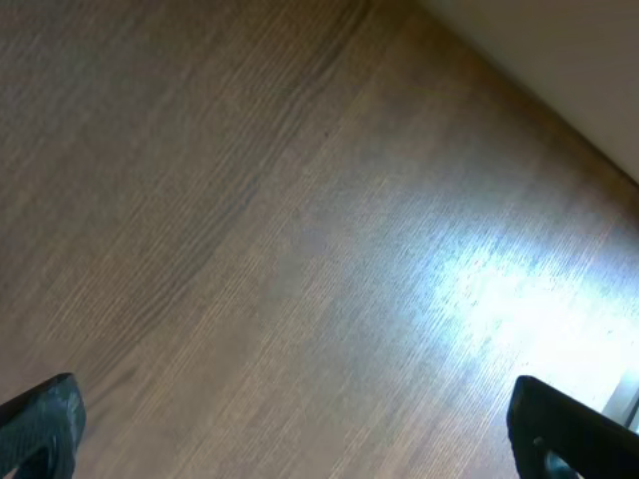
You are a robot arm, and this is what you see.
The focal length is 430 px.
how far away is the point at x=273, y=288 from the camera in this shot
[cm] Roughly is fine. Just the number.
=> 34
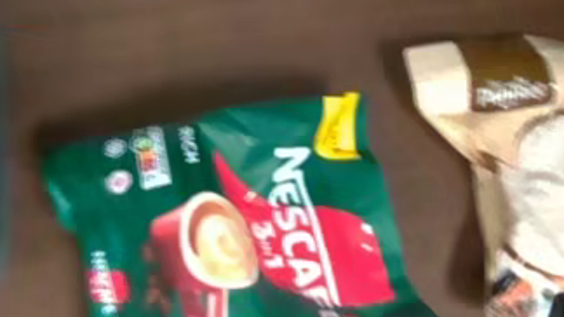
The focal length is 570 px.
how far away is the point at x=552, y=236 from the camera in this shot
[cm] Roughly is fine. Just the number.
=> 41
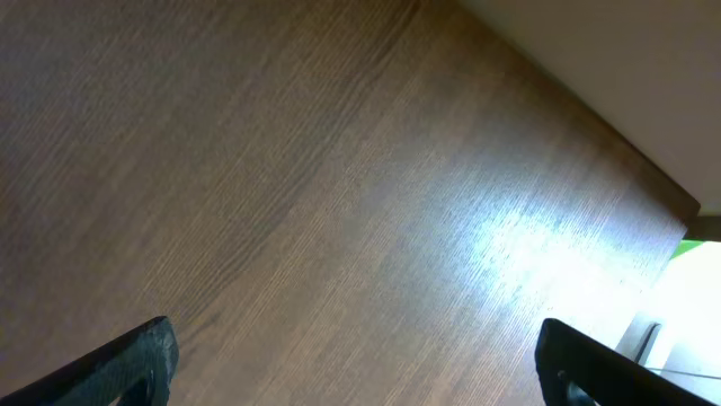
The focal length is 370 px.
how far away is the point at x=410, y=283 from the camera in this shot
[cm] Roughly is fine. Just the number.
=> 36
